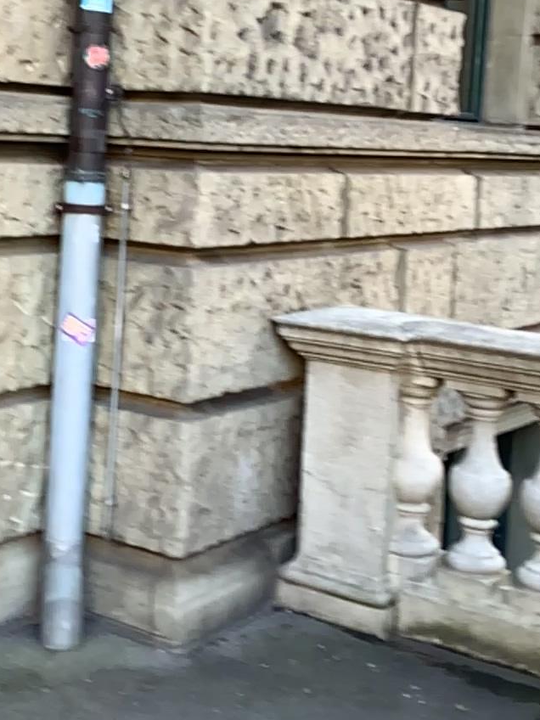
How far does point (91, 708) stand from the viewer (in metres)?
3.97

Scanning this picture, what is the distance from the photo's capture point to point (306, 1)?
4.72 meters

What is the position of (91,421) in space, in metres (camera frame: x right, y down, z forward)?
(-0.61, 0.21, 4.61)

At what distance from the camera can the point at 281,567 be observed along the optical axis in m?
5.01

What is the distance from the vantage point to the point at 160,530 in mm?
4541

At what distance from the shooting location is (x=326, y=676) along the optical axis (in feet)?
14.3

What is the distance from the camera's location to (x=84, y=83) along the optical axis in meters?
4.39

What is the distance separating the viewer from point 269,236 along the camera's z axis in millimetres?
4773

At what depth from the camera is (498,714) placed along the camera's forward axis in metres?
4.18

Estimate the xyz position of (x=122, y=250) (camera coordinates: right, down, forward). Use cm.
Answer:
(-49, -36, 443)

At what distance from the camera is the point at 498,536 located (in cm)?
465

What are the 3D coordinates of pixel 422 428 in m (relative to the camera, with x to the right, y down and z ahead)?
(0.52, 0.23, 4.69)
